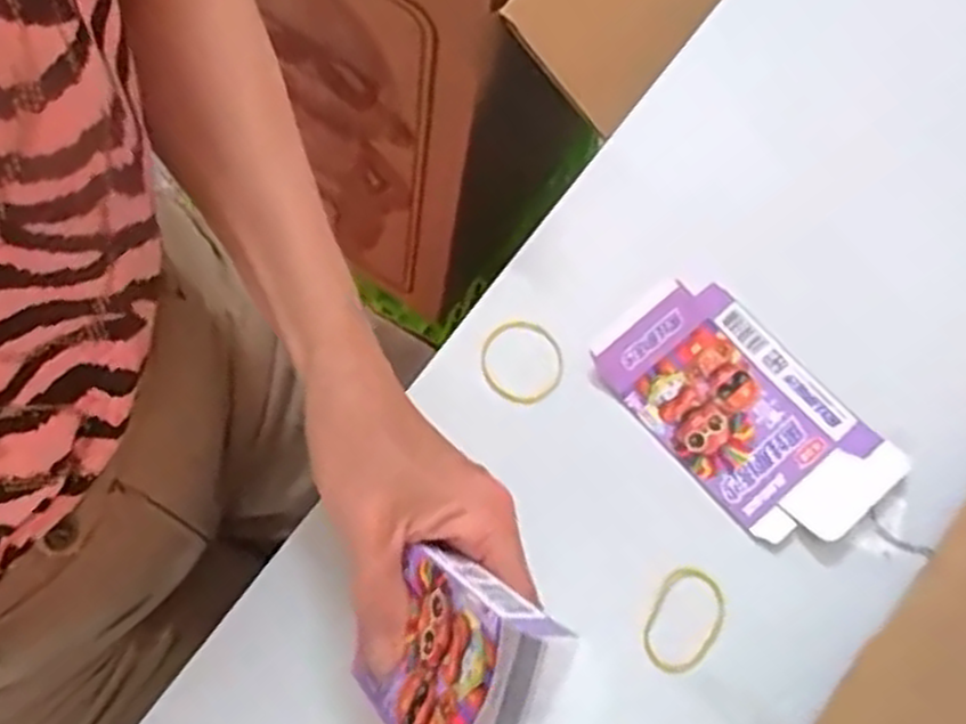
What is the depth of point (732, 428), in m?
0.442
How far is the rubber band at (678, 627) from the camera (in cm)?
42.1
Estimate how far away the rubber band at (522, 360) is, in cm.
45.6
